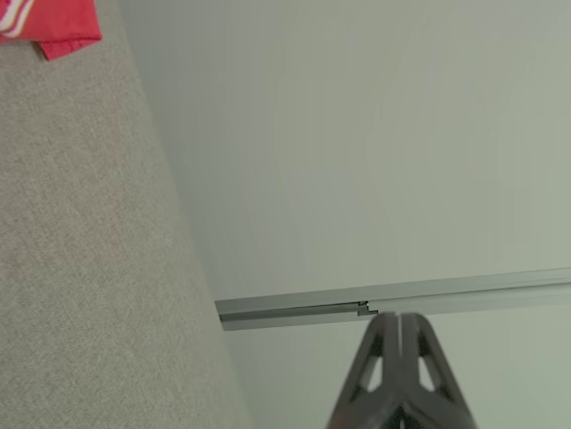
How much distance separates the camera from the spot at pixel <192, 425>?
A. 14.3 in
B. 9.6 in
A. 14.3 in
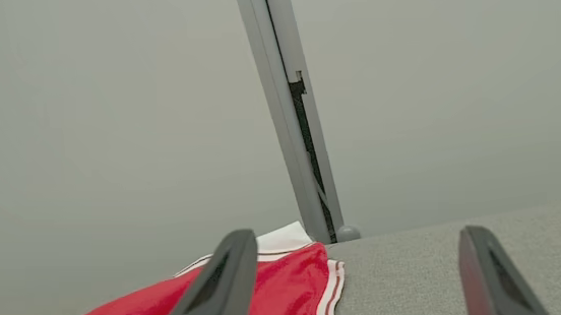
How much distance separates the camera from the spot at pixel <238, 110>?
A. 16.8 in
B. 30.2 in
B. 30.2 in
